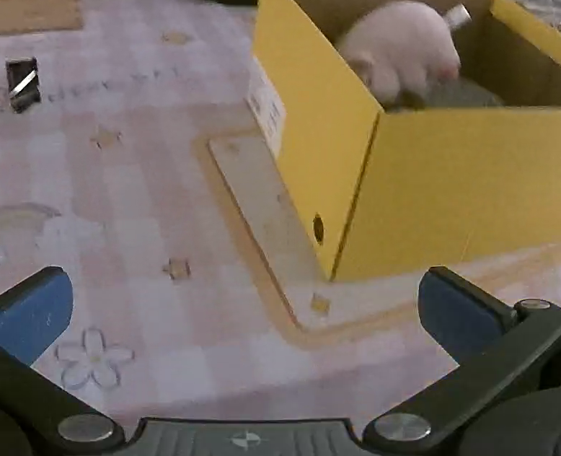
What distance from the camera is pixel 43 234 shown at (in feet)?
1.042

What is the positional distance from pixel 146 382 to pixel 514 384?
216mm

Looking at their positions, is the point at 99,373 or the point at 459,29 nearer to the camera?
the point at 99,373

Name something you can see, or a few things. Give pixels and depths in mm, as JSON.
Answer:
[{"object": "pink cloth", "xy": [118, 182], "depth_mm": 364}, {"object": "clip", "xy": [21, 82], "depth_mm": 396}]

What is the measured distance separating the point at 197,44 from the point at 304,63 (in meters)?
0.255

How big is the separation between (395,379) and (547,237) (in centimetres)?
17.7

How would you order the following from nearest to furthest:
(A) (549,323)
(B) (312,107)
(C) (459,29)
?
(A) (549,323)
(B) (312,107)
(C) (459,29)

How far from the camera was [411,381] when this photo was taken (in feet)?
0.928

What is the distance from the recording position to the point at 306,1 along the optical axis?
0.413 m

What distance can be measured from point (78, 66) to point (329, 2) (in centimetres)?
24.9

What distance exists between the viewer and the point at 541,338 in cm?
8.4

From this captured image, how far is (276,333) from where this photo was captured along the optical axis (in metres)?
0.293

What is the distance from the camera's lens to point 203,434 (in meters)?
0.064

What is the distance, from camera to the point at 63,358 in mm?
258

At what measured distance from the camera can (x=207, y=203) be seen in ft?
1.189

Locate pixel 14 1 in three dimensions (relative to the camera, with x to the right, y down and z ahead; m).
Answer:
(-0.287, -0.237, 0.492)

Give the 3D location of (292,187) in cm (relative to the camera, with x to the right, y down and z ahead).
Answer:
(0.8, -2.8, 37.3)

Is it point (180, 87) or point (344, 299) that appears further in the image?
point (180, 87)
